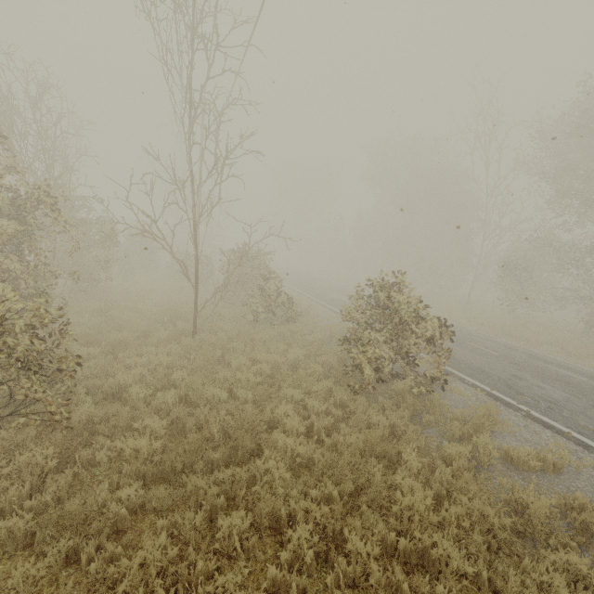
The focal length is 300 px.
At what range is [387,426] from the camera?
6.67 meters

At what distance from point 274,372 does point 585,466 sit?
705 centimetres

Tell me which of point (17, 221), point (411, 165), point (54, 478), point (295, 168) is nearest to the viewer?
point (54, 478)

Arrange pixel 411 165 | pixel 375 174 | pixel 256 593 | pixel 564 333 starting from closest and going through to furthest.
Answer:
pixel 256 593 < pixel 564 333 < pixel 411 165 < pixel 375 174

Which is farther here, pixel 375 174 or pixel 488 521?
pixel 375 174

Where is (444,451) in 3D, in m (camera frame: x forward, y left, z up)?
(5.95, -2.95, -3.10)

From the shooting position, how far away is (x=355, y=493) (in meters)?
5.00

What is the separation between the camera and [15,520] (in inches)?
137

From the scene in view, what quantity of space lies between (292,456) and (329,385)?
2.62 meters

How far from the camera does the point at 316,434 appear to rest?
20.5ft

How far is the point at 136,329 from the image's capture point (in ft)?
33.8

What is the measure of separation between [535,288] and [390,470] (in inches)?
838

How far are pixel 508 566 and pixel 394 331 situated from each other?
5320 mm

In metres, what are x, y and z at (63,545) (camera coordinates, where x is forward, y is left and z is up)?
(3.52, 2.76, -2.94)

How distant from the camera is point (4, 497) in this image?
3.78 meters

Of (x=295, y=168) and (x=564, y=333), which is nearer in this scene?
(x=564, y=333)

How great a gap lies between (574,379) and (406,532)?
10598 millimetres

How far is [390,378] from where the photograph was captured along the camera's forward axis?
903cm

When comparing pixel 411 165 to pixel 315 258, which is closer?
pixel 411 165

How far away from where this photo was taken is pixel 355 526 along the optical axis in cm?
399

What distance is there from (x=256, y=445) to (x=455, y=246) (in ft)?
91.8

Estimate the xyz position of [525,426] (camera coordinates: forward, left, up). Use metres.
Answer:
(7.50, -5.77, -3.27)
